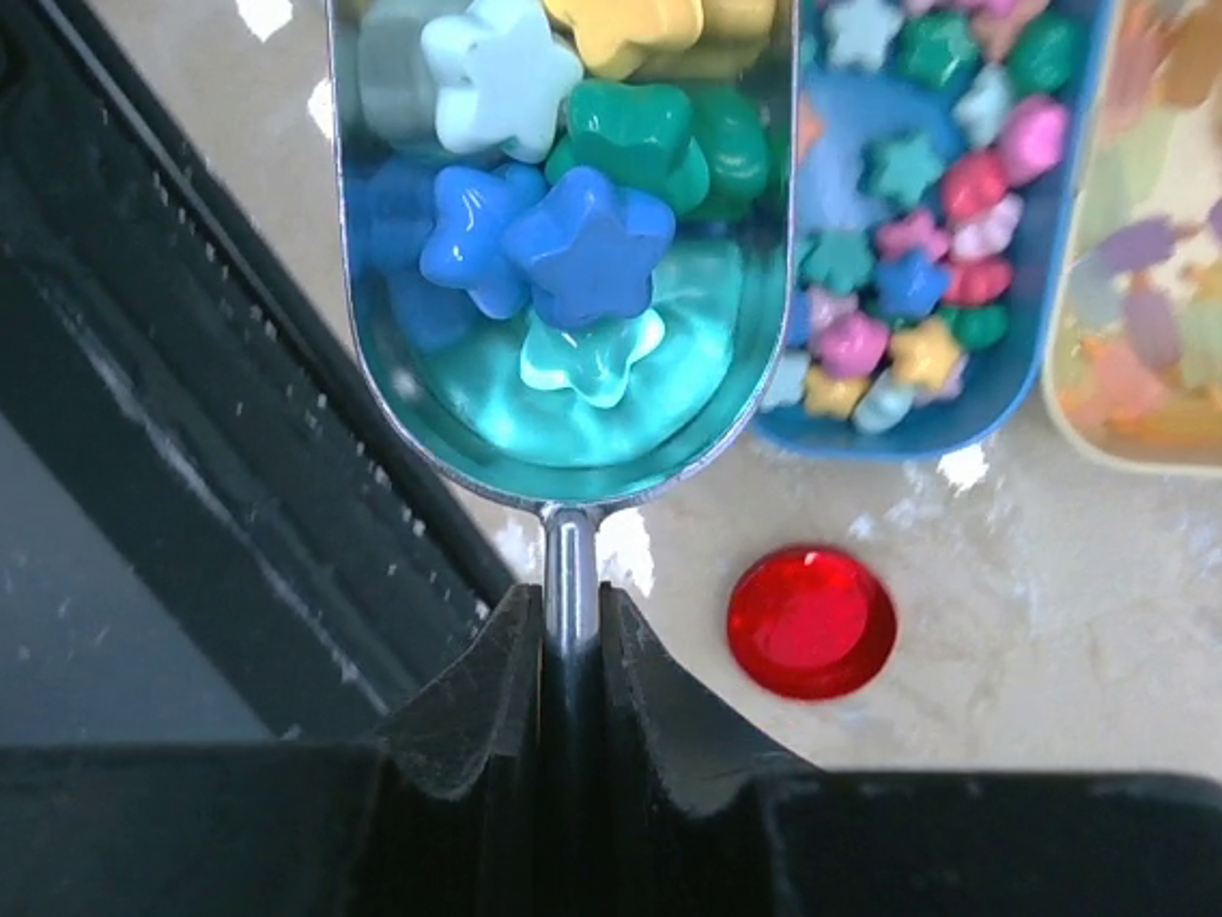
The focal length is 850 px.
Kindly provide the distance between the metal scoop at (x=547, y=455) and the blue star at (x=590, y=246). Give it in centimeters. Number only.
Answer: 2.8
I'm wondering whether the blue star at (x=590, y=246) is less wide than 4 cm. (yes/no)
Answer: Yes.
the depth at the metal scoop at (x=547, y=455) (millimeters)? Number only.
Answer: 116
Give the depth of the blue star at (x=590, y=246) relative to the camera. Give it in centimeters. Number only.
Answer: 10.8
